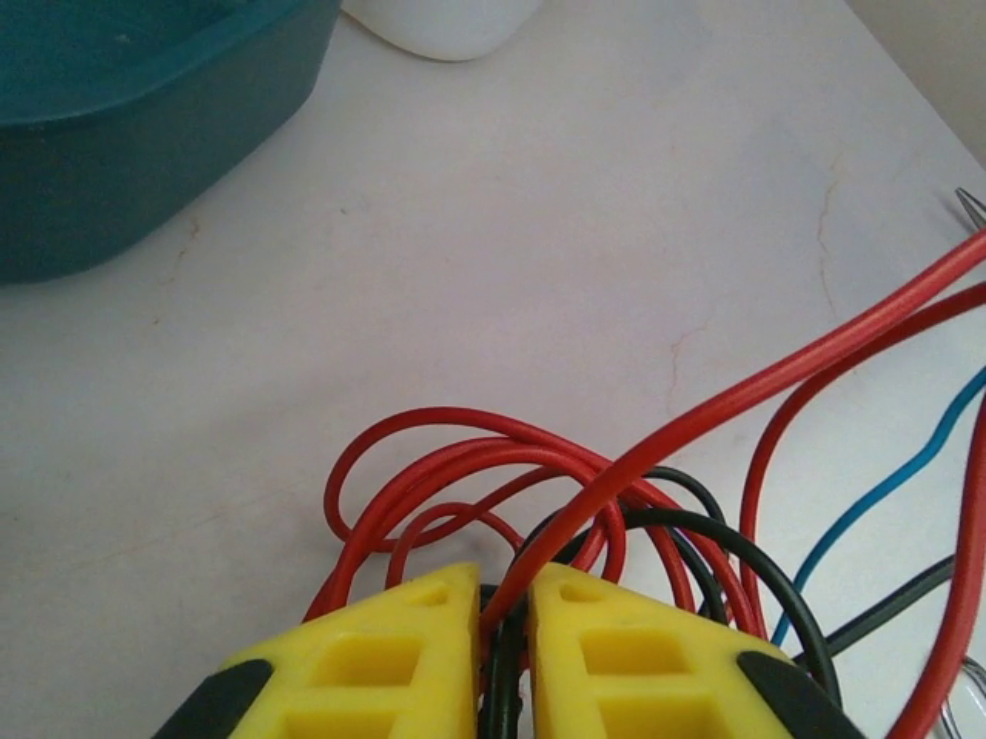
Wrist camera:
Is the dark teal plastic tray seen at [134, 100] higher or lower than the gripper's aim point in the wrist camera, and by what distance, in mm?
Answer:
69 mm up
Does the dark teal plastic tray lie left or right of the jaws?
Answer:
left
How far is the dark teal plastic tray beyond where the jaws currently end, along the gripper axis, in mm?
Answer:
39 mm
